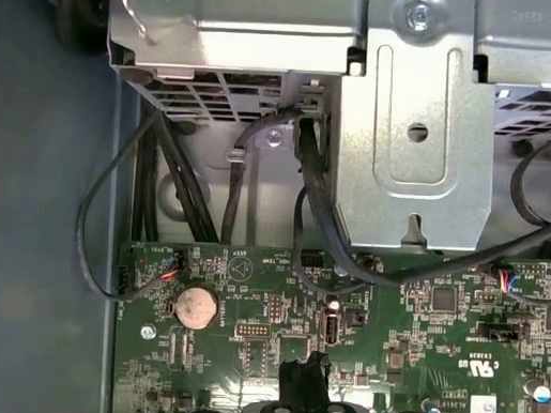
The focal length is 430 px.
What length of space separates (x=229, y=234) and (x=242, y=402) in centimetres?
8.3

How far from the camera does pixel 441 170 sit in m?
0.131

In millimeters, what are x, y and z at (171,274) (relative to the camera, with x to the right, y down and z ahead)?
(-47, 31, 191)

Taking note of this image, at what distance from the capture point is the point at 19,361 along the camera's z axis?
0.444ft

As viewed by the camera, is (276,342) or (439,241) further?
(276,342)

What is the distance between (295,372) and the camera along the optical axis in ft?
0.472

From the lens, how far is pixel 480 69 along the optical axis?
5.35 inches

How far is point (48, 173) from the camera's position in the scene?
147 mm

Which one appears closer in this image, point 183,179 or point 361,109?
point 361,109

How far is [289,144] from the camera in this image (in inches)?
8.91

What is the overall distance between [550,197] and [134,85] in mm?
218

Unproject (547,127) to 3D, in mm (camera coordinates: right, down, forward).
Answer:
(128, -37, 197)

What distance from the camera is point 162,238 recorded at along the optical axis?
0.229 metres

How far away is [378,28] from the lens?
131mm

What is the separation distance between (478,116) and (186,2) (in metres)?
0.095

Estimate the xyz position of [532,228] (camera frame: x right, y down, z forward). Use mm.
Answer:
(138, 12, 225)

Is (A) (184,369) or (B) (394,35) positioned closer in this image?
(B) (394,35)

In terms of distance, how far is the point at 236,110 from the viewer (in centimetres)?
19.5

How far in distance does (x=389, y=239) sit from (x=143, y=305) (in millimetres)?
136

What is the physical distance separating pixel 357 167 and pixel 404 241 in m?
0.027

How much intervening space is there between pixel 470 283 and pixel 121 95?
19.6cm

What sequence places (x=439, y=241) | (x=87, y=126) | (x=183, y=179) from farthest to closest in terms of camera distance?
(x=183, y=179) > (x=87, y=126) > (x=439, y=241)

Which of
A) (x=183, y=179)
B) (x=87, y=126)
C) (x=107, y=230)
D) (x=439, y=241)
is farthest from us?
(x=183, y=179)
